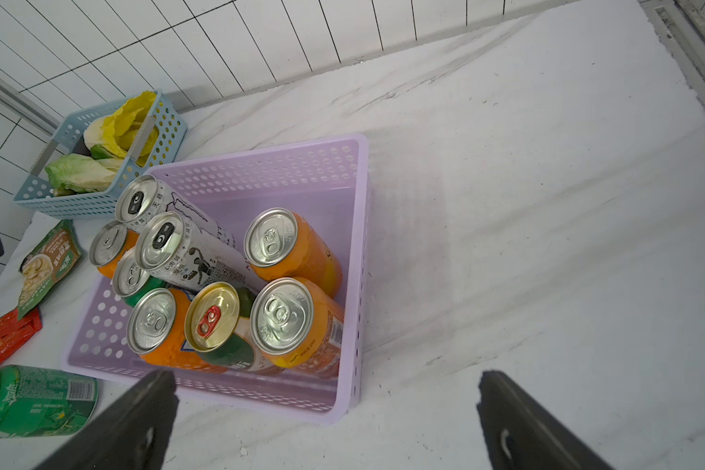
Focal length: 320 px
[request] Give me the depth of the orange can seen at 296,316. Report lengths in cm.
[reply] 23.9 centimetres from the camera.
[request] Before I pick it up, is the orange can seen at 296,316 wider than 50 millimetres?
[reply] yes
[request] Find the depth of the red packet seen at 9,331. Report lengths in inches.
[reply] Around 20.6 inches.
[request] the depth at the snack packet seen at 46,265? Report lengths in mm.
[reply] About 570 millimetres.
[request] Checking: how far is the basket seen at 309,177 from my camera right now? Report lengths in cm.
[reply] Approximately 41.9 centimetres.
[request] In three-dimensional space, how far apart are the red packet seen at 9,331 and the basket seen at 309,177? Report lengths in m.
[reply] It's about 0.563 metres.
